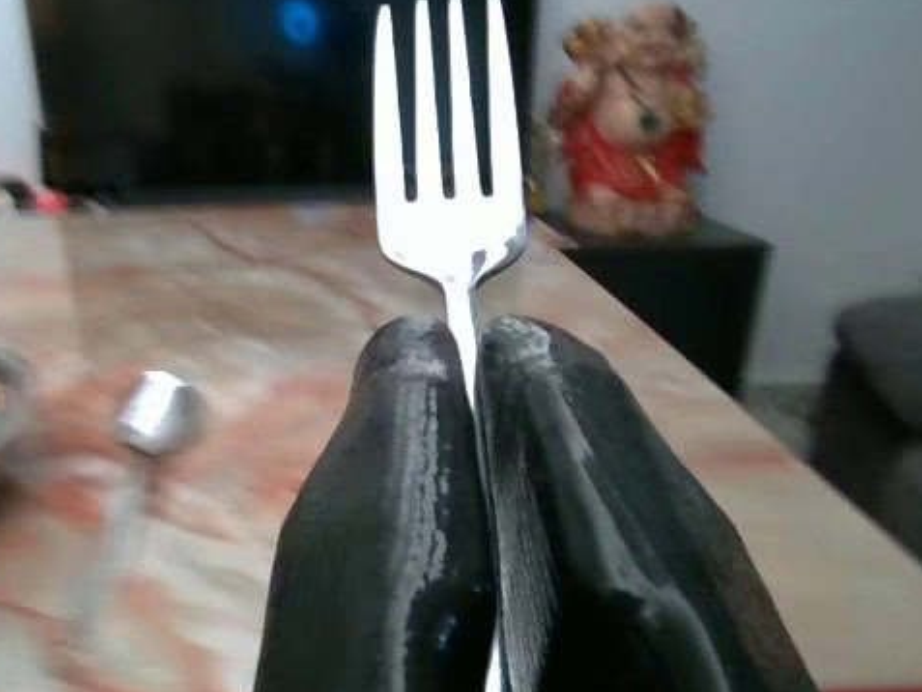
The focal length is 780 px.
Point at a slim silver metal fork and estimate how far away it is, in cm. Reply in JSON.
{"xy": [455, 240], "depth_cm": 11.9}
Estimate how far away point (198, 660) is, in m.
0.251
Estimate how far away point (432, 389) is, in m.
0.079
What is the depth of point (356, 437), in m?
0.074
